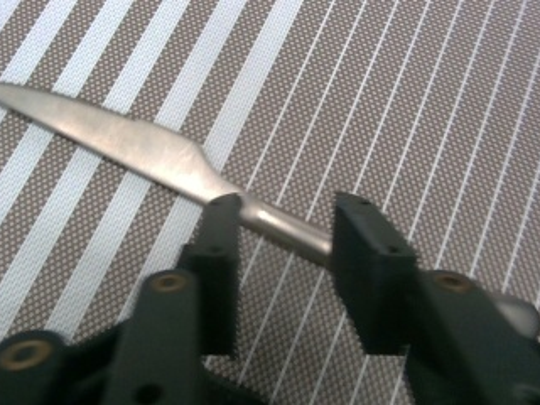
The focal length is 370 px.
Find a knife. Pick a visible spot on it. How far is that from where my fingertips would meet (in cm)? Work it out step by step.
Where the fingertips would meet: at (281, 223), depth: about 11.2 cm
Knife: at (144, 147), depth: about 14.2 cm
Forward = object depth - fingertip depth = 14.2 - 11.2 = 3.0 cm
Right of the fingertips: about -5.1 cm
Down from the fingertips: about -2.8 cm
Straight-line distance = sqrt(forward^2 + right^2 + down^2) = sqrt(3.0^2 + (-5.1)^2 + (-2.8)^2) = 6.5 cm
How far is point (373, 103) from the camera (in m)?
0.150
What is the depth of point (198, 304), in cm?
6.5
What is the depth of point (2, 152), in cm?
14.3
